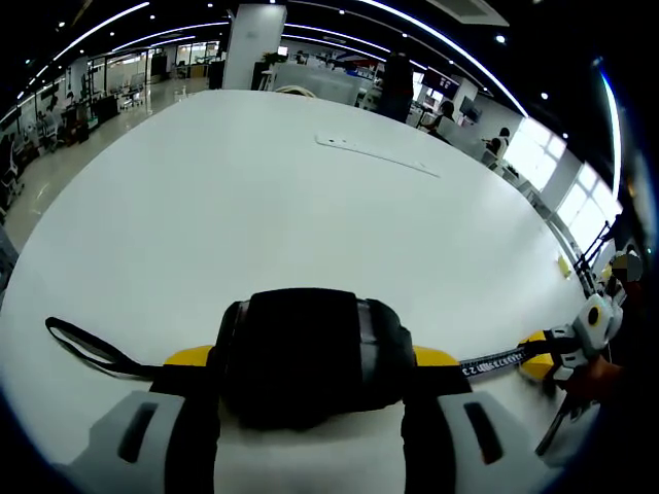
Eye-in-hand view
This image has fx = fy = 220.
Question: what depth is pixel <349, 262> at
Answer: 19.3 centimeters

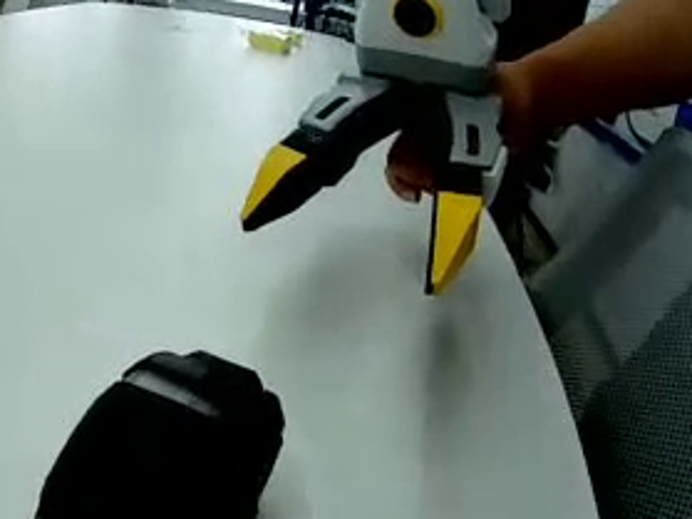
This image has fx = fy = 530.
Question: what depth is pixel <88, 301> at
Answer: 24.5 centimeters

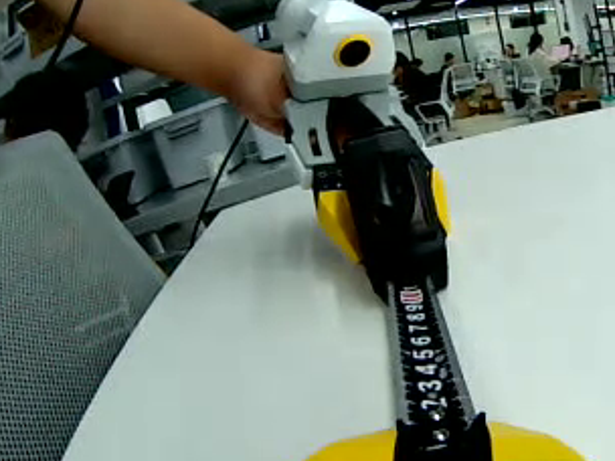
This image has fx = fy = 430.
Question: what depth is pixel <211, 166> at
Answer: 123.1 centimeters

